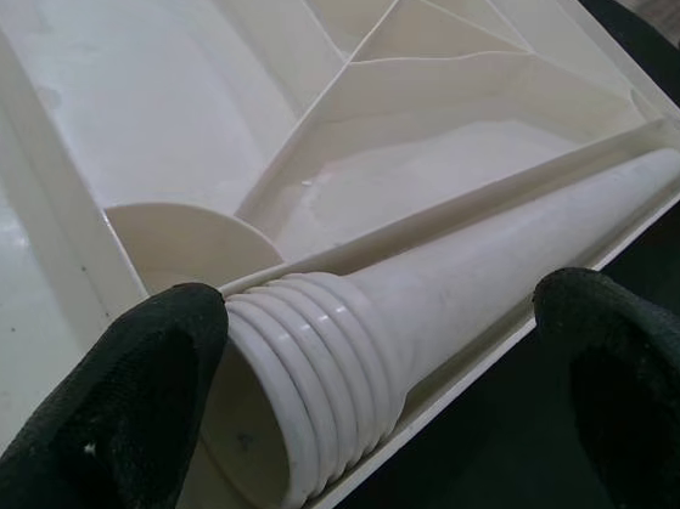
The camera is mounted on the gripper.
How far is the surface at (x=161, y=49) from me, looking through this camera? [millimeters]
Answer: ~184 mm
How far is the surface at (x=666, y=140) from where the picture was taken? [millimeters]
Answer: ~326 mm
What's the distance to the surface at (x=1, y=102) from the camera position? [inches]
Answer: ~5.2 in
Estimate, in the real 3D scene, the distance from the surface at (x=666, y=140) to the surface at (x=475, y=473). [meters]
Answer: ~0.294 m
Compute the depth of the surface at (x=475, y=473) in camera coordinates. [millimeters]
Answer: ~140 mm
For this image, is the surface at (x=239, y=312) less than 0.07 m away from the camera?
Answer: no
